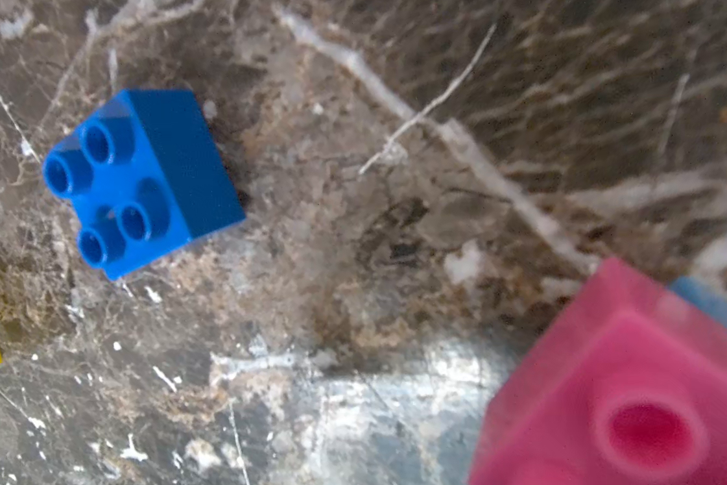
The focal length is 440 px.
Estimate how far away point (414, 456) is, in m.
0.11
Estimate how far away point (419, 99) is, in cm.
8.4
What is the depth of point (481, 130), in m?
0.08
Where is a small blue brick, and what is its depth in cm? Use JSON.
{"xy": [135, 168], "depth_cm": 9.3}
